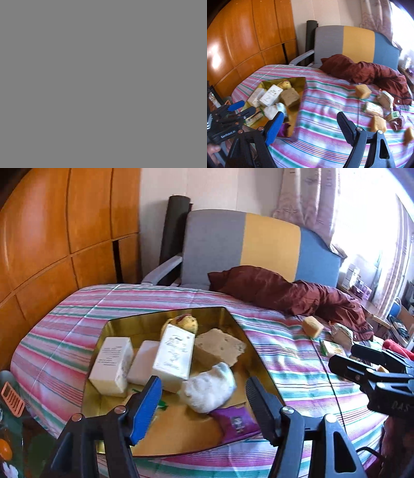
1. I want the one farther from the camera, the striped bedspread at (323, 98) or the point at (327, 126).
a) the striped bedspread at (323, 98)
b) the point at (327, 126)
a)
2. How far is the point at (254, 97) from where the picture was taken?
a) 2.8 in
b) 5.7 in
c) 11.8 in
c)
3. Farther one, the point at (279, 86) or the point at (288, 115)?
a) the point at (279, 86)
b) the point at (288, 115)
a)
